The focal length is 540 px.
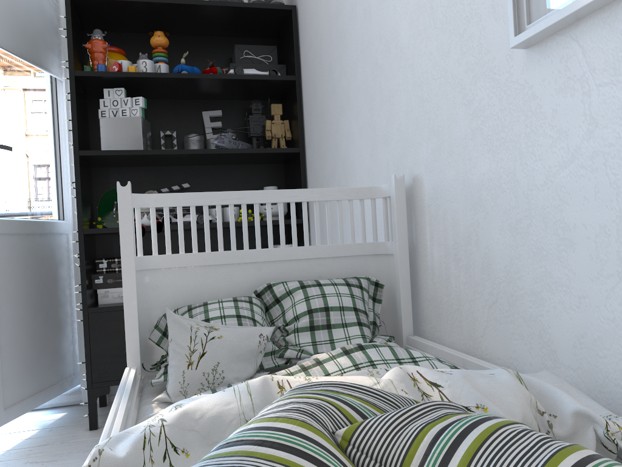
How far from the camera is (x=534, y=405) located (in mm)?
555

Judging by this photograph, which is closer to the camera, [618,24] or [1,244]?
[618,24]

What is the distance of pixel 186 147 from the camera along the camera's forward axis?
240 cm

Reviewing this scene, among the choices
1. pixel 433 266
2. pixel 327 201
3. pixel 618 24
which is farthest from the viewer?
pixel 327 201

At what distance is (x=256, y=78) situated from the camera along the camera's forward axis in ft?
7.35

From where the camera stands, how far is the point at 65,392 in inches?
95.0

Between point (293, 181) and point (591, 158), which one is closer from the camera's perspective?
point (591, 158)

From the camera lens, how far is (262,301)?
1.26m

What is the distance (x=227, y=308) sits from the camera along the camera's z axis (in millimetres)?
1168

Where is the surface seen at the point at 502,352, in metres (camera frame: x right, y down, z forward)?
(0.35, 0.21, 0.99)

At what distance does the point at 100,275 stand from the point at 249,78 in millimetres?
1006

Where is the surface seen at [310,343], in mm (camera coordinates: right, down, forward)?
(-1, 227, 1160)

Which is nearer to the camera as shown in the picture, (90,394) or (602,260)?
(602,260)

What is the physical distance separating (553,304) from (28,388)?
2.04 meters

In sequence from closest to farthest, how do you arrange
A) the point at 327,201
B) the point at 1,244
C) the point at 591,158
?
the point at 591,158 → the point at 327,201 → the point at 1,244

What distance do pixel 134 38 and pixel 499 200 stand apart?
204cm

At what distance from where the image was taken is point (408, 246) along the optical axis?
53.5 inches

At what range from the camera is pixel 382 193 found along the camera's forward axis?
1.38m

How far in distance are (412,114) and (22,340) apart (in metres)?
1.75

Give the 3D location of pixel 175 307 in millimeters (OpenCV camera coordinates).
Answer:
(-323, 166, 1281)

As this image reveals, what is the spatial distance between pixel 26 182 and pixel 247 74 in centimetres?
101

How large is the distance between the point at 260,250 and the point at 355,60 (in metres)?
0.71

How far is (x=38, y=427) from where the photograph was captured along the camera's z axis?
7.00 ft
